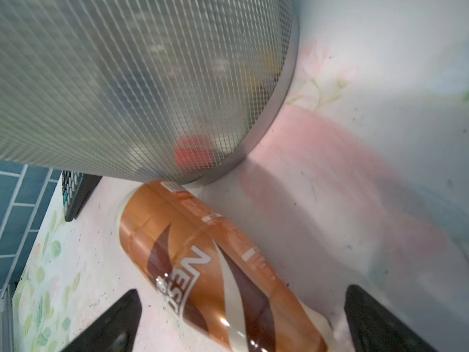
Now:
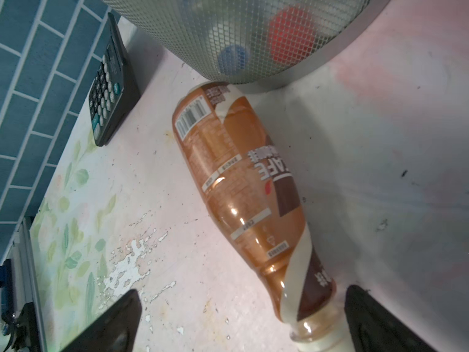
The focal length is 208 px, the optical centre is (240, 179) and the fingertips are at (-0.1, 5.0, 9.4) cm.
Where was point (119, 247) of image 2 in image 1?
[80, 328]
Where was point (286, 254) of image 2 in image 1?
out of view
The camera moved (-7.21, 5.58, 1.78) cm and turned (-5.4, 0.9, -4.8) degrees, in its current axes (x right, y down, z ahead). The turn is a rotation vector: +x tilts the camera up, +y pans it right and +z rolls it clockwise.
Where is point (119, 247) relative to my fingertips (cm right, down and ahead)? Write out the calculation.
Match in image 1: (80, 328)
Lens distortion: small
With the camera's turn undone = (80, 328) rotated by (5.4, -0.9, 4.8) degrees = (73, 289)
Shift in x = 73 - 119 = -46 px
Pixels from centre = 73 - 240 = -167 px
Depth = (focal length * move right - pixels from centre * move ahead) / shift = (208 * (-7.21) - (-167) * 1.78) / (-46) = (-1499.68 - (-297.26)) / (-46) = -1202.42 / (-46) = 26.1 cm
Right of the camera ≈ -15.3 cm
Down from the camera ≈ 8.0 cm
From the fingertips = (right, down, depth) - fingertips = (-15.3, 8.0, 26.1) - (-0.1, 5.0, 9.4) = (-15.2, 3.0, 16.7) cm
Between the fingers? no
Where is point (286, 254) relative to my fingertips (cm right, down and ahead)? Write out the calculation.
Match in image 1: out of view, so can't triangulate
Depth ≈ 10.2 cm
Right of the camera ≈ 2.3 cm
Down from the camera ≈ 3.4 cm
From the fingertips = (right, down, depth) - fingertips = (2.3, 3.4, 10.2) - (-0.1, 5.0, 9.4) = (2.4, -1.6, 0.8) cm
Between the fingers? maybe
